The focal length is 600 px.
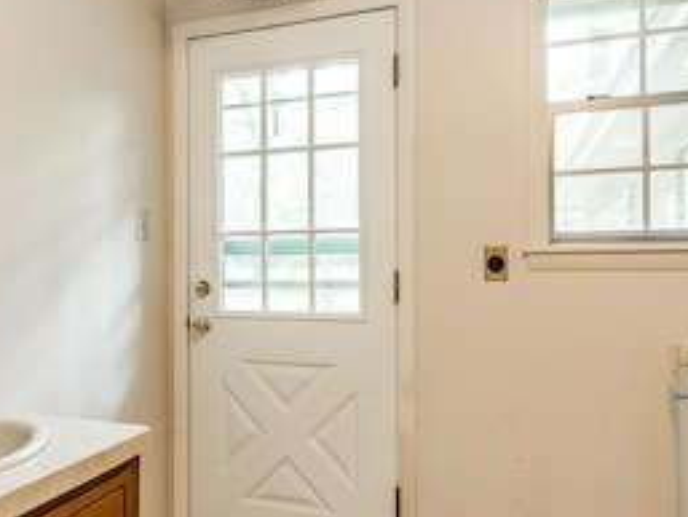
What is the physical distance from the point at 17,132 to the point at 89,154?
307 mm

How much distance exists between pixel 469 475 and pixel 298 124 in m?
1.37

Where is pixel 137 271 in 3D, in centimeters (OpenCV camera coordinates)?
(-78, 5, 213)

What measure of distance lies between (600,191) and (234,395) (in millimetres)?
1468

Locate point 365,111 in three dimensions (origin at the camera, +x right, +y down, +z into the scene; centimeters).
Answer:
(5, -51, 216)

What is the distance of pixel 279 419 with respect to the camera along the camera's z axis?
221cm

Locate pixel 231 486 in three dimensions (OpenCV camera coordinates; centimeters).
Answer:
(-46, 88, 226)

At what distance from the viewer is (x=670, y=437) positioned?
193cm

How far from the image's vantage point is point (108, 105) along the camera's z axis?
197cm

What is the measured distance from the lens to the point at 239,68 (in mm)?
2271

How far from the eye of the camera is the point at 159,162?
2.29 metres

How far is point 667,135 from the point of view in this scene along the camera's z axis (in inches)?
81.4

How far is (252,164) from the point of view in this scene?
2.26 meters

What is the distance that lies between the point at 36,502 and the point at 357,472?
4.62ft

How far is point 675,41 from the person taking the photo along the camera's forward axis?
209 centimetres

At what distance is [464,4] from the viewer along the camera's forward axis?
6.91 feet

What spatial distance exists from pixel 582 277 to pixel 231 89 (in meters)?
1.41

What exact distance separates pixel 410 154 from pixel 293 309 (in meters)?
0.69
